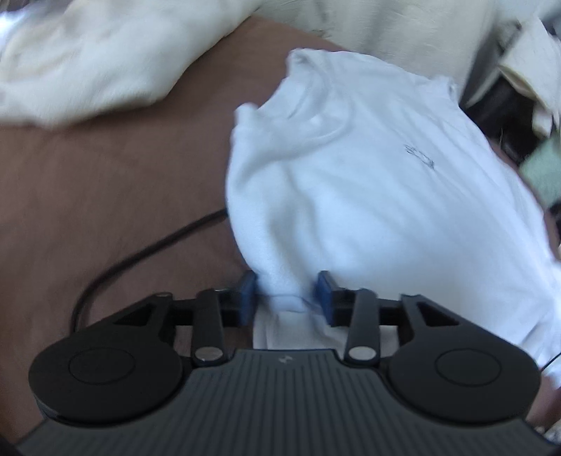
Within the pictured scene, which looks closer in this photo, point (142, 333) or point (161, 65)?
point (142, 333)

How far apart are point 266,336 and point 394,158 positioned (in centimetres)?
18.0

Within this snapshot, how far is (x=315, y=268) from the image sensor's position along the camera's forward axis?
0.142 metres

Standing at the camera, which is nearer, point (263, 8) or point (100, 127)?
point (100, 127)

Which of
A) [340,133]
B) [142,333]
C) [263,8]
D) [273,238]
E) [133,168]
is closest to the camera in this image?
[142,333]

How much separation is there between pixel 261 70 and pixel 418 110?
8.50 inches

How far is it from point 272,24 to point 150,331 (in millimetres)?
520

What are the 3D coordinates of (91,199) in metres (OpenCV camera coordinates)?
(-0.128, -0.013, 0.141)

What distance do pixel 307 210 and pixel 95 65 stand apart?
194 millimetres

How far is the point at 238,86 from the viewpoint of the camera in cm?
24.8

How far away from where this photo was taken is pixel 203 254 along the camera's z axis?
0.153 meters

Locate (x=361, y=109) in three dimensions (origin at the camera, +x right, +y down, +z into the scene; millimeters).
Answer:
(84, -118, 256)

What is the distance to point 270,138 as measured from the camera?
0.585 ft

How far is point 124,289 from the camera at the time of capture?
0.410 ft

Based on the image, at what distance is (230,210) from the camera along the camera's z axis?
5.92 inches

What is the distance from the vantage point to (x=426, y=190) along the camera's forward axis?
7.90 inches

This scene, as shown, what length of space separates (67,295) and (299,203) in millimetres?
152

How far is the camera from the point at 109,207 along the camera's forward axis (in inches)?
5.64

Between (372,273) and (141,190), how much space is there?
158 millimetres

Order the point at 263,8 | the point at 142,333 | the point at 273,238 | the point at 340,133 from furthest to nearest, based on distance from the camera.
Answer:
the point at 263,8 > the point at 340,133 > the point at 273,238 > the point at 142,333

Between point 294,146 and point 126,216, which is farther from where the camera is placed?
point 294,146

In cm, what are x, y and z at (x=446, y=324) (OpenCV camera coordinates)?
(5.5, 3.6, 7.1)

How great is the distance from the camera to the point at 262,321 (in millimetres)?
126
